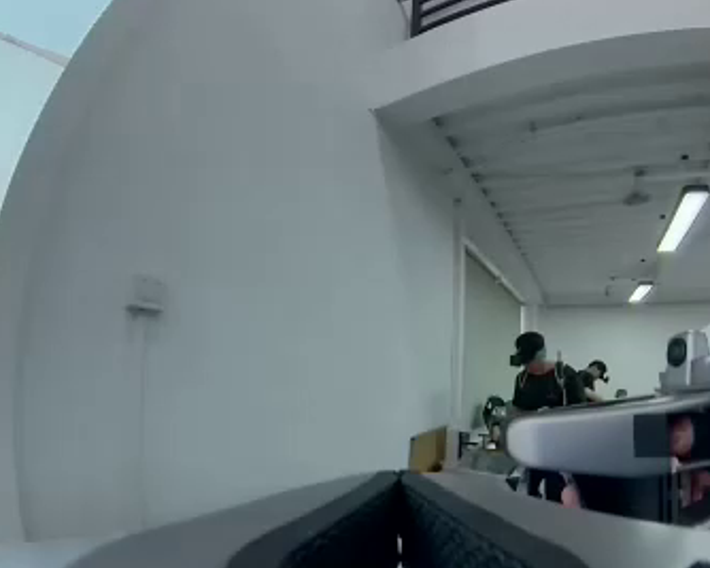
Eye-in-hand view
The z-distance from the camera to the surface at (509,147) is 2.20 m.
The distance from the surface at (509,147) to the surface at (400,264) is 1.37 m.
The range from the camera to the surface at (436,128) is 2.12 m.
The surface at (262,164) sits 1.07 m from the camera.
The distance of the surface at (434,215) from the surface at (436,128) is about 0.62 m.
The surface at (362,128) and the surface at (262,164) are 0.73 m apart.
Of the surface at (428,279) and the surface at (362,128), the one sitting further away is the surface at (428,279).
